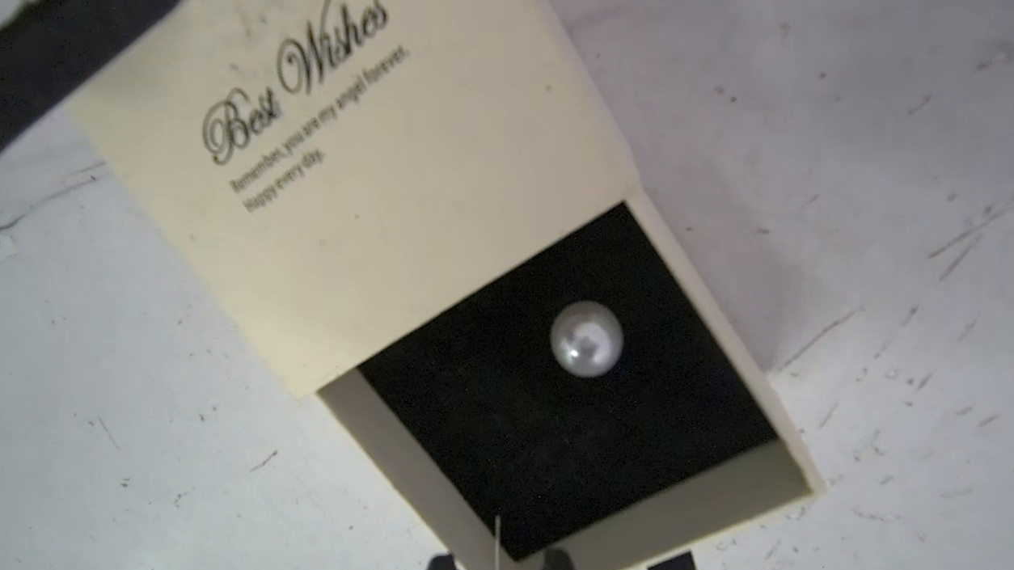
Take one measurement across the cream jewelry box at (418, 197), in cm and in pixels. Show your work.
Physical span ≈ 7.9 cm
Endpoints: (225, 309), (598, 94)
Span in the image = √((598 − 225)² + (309 − 94)²) = 431 px
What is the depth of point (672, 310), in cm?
10.7
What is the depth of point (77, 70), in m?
0.081
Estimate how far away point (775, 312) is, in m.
0.126
